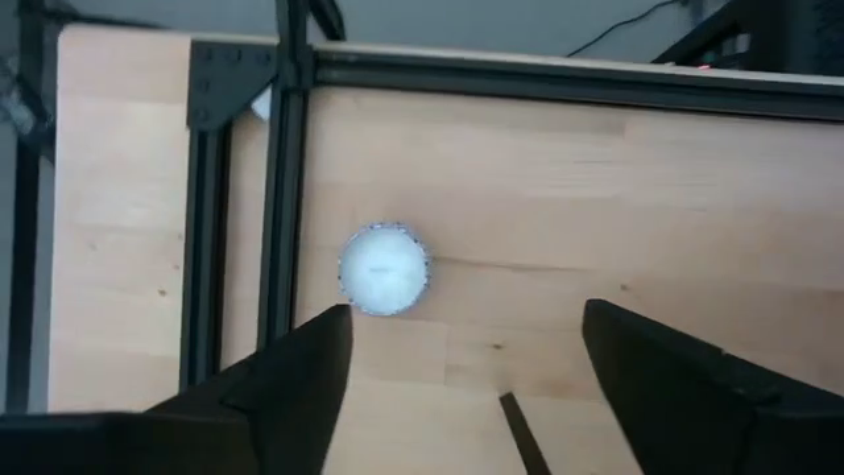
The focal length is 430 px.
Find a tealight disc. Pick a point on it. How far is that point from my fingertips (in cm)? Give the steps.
Where the fingertips would meet: pixel (464, 316), depth: about 11.0 cm
Tealight disc: pixel (384, 269), depth: about 25.8 cm
Forward = object depth - fingertip depth = 25.8 - 11.0 = 14.8 cm
Right of the fingertips: about -3.5 cm
Down from the fingertips: about -0.2 cm
Total distance = sqrt(forward^2 + right^2 + down^2) = sqrt(14.8^2 + (-3.5)^2 + (-0.2)^2) = 15.2 cm
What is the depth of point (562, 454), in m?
0.313
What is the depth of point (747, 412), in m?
0.058
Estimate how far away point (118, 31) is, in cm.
30.9
